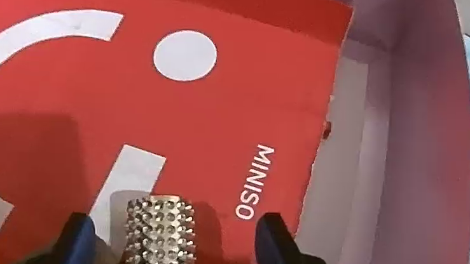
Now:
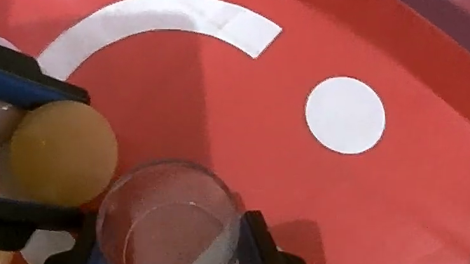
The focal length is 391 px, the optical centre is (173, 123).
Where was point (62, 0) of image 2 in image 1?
out of view
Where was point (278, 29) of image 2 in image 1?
[121, 16]
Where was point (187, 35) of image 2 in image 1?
[56, 40]
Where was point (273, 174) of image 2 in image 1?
[142, 109]
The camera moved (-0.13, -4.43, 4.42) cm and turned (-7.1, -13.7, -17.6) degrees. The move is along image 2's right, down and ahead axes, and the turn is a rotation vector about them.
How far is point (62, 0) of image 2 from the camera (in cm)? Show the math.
Same point in image 1: out of view, so can't triangulate
Estimated depth ≈ 18.0 cm
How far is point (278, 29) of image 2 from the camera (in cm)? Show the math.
Same point in image 1: (121, 16)
Lens distortion: too large to triangulate
Estimated depth ≈ 15.8 cm
